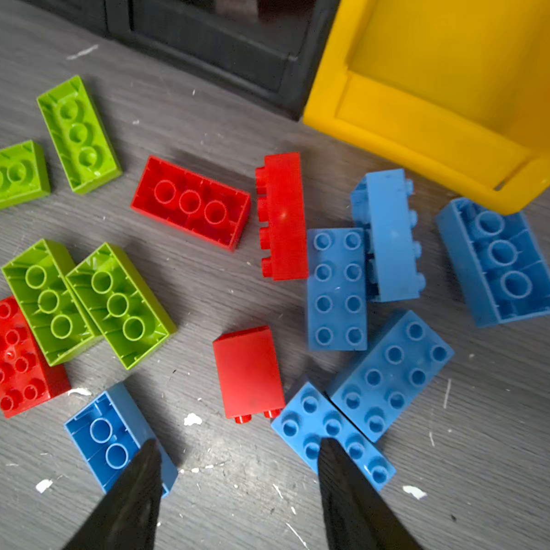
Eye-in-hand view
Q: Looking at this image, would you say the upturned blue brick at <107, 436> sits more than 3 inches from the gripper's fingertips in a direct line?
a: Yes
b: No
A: a: Yes
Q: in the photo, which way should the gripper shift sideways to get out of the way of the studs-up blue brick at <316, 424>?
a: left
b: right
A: a: left
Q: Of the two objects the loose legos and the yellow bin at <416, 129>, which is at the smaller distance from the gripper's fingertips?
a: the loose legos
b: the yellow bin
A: a: the loose legos
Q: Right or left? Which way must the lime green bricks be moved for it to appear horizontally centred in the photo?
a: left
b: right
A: b: right
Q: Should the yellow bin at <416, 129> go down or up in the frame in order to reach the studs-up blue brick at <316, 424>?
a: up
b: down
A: b: down
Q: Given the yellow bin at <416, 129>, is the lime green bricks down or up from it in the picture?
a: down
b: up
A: a: down
